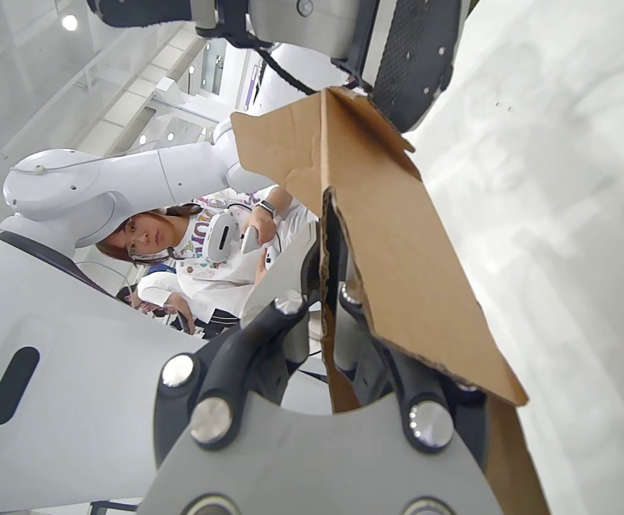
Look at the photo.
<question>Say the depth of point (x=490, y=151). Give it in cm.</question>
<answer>28.6</answer>
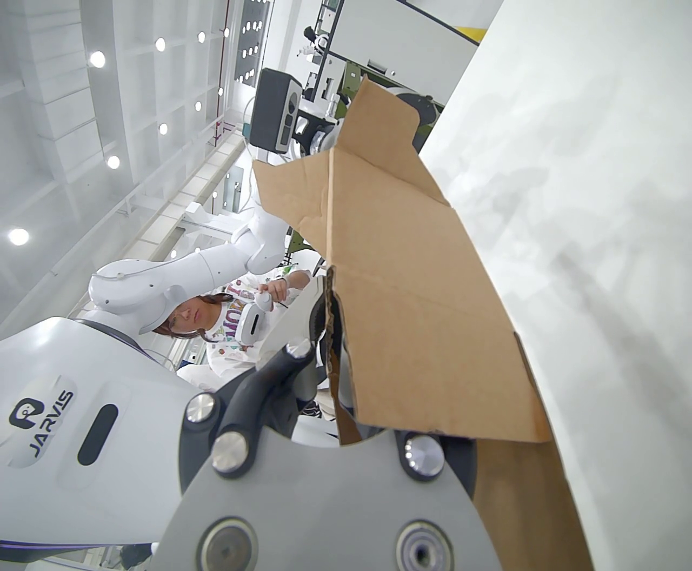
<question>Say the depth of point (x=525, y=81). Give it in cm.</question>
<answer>29.3</answer>
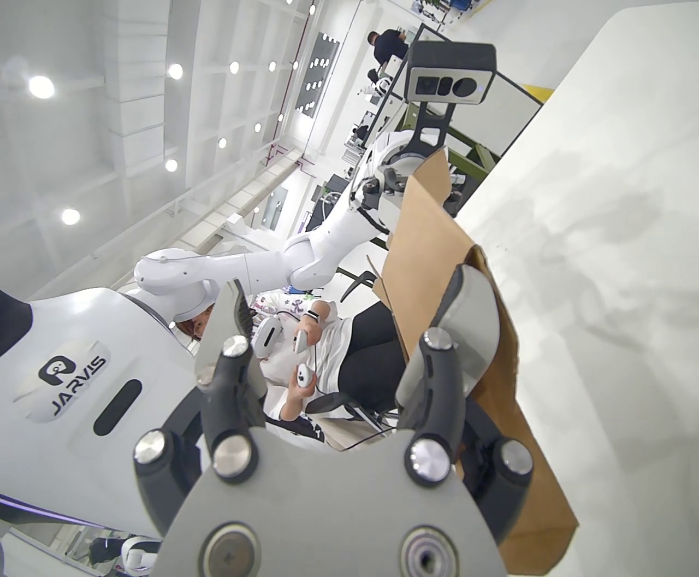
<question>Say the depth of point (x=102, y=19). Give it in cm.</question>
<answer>287.0</answer>
